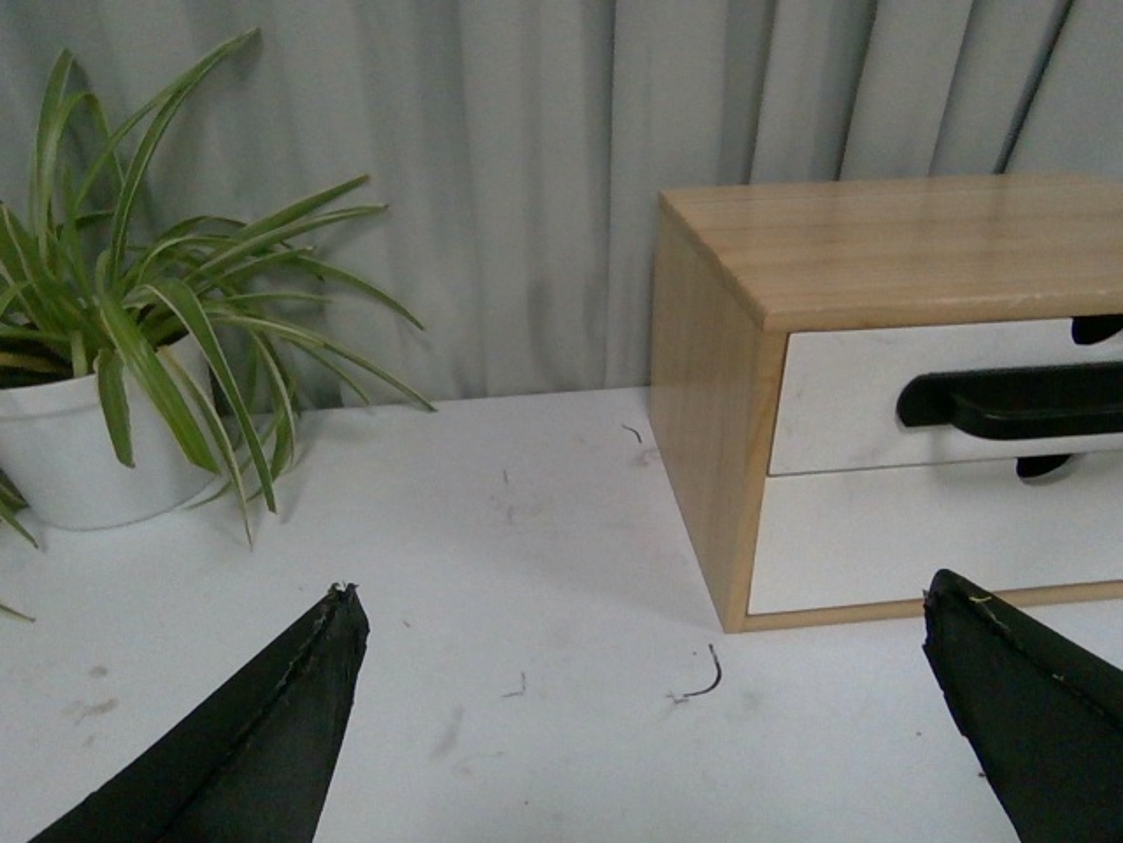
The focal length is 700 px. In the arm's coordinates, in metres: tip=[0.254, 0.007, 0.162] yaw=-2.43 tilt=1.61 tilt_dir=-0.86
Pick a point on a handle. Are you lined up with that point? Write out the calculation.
Handle: at (1039, 403)
Where the gripper would land if lowered vertically: below the image
Error right in the image ≈ 0.222 m
Error up in the image ≈ 0.216 m
Image right, in the arm's axes = (cos(yaw), sin(yaw)) = (cos(-2.43), sin(-2.43)) = (-0.757, -0.653)
Image up, in the arm's axes = (-sin(yaw), cos(yaw)) = (0.653, -0.757)
Move = error right · image right + error up · image up = 0.222 · (-0.757, -0.653) + 0.216 · (0.653, -0.757) = (-0.027, -0.308) m
Goal = tip + move = (0.254, 0.007) + (-0.027, -0.308) = (0.227, -0.301) m
Distance to move = √((-0.027)² + (-0.308)²) = 0.309 m
Lined up (within 0.02 m)? 0.309 ≥ 0.02, so no
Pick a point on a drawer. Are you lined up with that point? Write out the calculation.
Drawer: at (844, 376)
Where the gripper would land if lowered vertically: below the image
Error right in the image ≈ 0.132 m
Error up in the image ≈ 0.230 m
Image right, in the arm's axes = (cos(yaw), sin(yaw)) = (cos(-2.43), sin(-2.43)) = (-0.757, -0.653)
Image up, in the arm's axes = (-sin(yaw), cos(yaw)) = (0.653, -0.757)
Move = error right · image right + error up · image up = 0.132 · (-0.757, -0.653) + 0.230 · (0.653, -0.757) = (0.050, -0.260) m
Goal = tip + move = (0.254, 0.007) + (0.050, -0.260) = (0.304, -0.253) m
Distance to move = √(0.050² + (-0.260)²) = 0.265 m
Lined up (within 0.02 m)? 0.265 ≥ 0.02, so no
